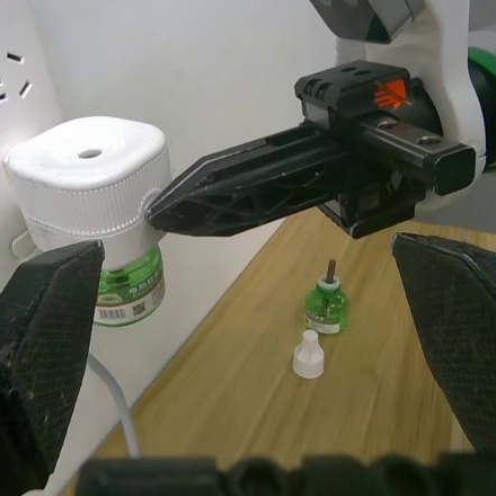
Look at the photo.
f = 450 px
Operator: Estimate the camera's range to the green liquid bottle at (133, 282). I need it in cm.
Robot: Approximately 17.4 cm.
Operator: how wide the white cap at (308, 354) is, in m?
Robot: Approximately 0.026 m.
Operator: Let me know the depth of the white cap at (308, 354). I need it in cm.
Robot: Approximately 39.2 cm.
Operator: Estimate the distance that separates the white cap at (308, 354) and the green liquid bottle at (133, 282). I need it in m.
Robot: Approximately 0.262 m.
